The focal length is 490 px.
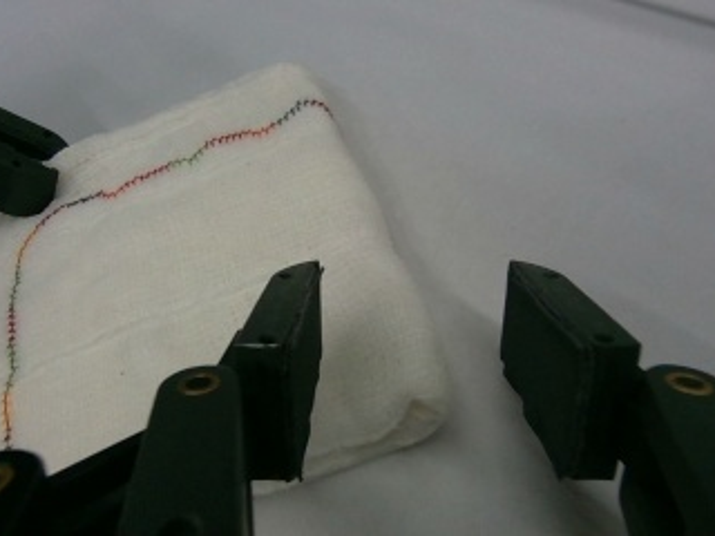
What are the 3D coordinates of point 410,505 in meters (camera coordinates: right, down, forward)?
(0.012, 0.052, 0.106)

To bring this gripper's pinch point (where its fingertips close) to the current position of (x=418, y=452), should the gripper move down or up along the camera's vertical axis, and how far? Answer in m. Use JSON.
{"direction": "down", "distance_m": 0.036}

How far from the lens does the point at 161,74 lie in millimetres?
228

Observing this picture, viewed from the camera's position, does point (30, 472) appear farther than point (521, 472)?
No

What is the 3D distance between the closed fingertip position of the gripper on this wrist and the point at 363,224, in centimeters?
2.9

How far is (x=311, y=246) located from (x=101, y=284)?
64 mm

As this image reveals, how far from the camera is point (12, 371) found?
0.135m

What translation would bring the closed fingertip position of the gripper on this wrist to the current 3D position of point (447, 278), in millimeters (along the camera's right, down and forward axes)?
(13, -4, 21)

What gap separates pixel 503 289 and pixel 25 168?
0.520 feet

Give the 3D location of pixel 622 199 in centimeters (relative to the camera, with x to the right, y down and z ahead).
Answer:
(7.4, -1.9, 13.2)

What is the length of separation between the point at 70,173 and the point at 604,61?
191mm

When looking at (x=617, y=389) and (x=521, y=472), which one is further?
(x=521, y=472)

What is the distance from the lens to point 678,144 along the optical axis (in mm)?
137

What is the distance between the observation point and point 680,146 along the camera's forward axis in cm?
13.6

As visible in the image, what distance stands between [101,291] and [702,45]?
0.203 m

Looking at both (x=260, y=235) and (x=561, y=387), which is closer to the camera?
(x=561, y=387)

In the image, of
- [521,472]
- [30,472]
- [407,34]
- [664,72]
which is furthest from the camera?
[407,34]

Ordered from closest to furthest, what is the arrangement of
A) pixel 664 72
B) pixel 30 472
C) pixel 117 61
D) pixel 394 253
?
pixel 30 472 → pixel 394 253 → pixel 664 72 → pixel 117 61

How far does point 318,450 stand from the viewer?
0.365 feet

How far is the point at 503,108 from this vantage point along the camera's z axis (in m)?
0.161

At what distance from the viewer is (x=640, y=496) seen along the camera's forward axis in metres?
0.065

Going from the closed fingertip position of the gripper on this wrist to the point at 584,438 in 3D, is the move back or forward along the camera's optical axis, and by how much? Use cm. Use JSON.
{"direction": "back", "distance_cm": 4.2}

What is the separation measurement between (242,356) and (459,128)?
121mm

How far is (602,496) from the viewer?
0.097 meters

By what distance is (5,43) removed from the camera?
0.948 feet

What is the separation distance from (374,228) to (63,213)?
10.9 centimetres

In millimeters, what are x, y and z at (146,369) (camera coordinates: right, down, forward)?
(-52, 25, 122)
